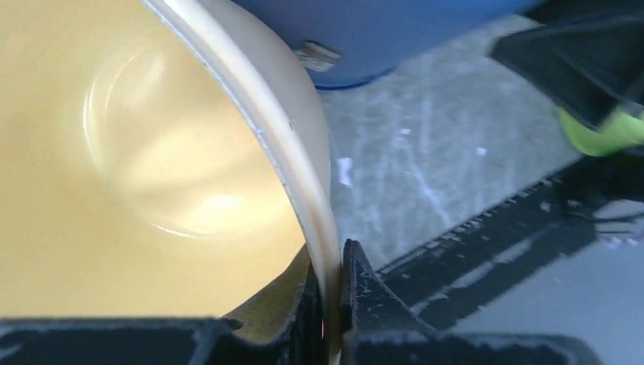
**is the camera less than 4 inches away from the point at (624, 9)**
No

**I'd like to know how much farther the point at (113, 61) is than the point at (98, 332) from where the camera is. Tell me briefly.**
5.7 inches farther.

**What's the distance from my viewpoint to the point at (429, 317)? Tell me briefly.**
I'd estimate 19.6 inches.

**Is the point at (552, 198) nearer the camera than the point at (256, 215) is?**
No

**How far off is the point at (159, 264) from whoever took this picture? Tell me briefly.**
Around 7.6 inches.

**What's the as-the-crow-flies distance from the point at (552, 198) to the point at (429, 317)? Tell me briefly.**
9.1 inches or so.

